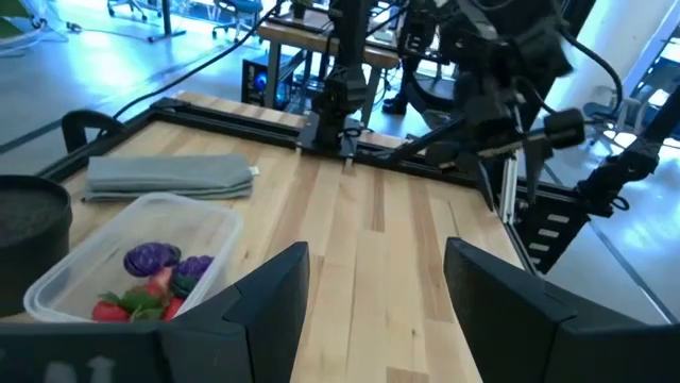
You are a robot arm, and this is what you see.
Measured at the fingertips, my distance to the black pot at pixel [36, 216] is 38.5 cm.
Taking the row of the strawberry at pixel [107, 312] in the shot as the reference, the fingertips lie above it.
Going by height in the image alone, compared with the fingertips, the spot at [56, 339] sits lower.
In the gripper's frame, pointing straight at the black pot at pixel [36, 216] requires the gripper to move down.
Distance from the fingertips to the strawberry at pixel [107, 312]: 32.7 cm.
